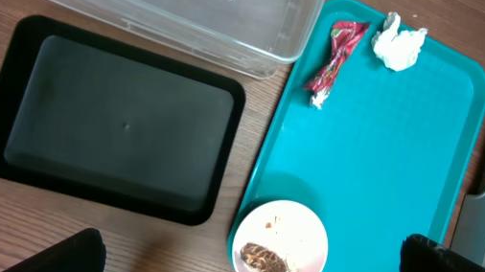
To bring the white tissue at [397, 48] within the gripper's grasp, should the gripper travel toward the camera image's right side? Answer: yes
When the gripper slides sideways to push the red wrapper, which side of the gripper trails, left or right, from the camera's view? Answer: left
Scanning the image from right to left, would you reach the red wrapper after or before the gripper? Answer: before
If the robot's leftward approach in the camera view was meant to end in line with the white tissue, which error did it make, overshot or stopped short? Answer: overshot
